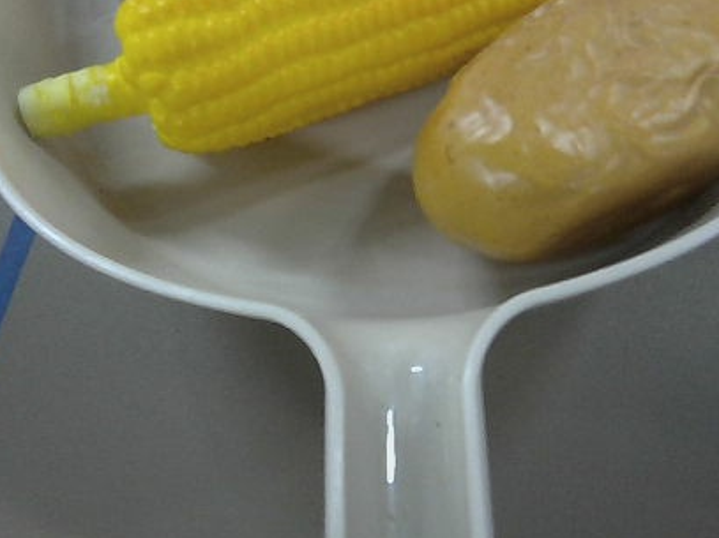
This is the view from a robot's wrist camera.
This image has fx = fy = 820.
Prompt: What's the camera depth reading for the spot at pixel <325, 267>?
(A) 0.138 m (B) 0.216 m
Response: (B)

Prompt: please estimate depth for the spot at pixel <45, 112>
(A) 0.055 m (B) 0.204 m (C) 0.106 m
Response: (B)

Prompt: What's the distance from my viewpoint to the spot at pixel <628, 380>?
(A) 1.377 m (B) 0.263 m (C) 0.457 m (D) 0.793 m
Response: (B)

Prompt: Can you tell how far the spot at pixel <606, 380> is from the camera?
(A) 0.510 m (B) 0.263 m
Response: (B)

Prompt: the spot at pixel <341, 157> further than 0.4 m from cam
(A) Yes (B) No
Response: (B)

